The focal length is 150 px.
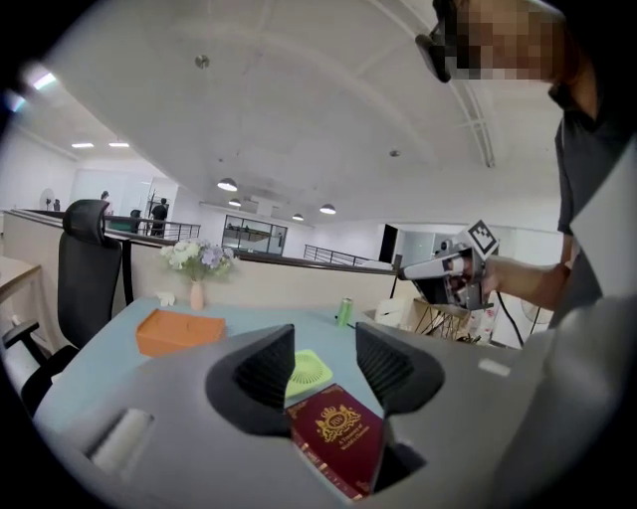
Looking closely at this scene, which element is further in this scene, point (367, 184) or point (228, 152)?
point (367, 184)

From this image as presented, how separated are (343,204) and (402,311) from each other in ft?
16.17

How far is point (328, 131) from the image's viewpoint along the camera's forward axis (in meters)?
2.71

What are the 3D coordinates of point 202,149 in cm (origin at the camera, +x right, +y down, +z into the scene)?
(-323.7, -280.3, 305.3)

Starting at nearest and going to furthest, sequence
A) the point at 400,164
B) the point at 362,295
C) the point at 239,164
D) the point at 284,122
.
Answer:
the point at 362,295 → the point at 284,122 → the point at 400,164 → the point at 239,164

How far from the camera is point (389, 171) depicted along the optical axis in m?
3.71

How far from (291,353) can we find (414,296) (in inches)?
72.60

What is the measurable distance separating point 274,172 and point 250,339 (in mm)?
5504

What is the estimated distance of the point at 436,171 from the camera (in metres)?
2.81

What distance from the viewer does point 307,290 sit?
0.84 metres

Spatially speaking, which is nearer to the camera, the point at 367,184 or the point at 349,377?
the point at 349,377

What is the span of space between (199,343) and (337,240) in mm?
5921

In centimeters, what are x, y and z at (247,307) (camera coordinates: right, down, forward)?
(-35.8, 28.9, 67.9)

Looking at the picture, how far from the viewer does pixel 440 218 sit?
9.010 feet

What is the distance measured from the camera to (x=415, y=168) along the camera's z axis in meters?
3.22

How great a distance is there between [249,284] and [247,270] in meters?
0.07

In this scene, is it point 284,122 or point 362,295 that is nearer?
point 362,295

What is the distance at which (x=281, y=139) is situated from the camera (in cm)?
307.8

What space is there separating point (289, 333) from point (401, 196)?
4.39m

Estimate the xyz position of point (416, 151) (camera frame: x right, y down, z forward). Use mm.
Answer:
(2185, -2220, 2647)

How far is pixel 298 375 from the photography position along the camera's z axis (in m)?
0.32

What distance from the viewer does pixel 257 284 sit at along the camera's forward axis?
0.70m

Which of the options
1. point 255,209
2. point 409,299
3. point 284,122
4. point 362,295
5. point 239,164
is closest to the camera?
point 362,295
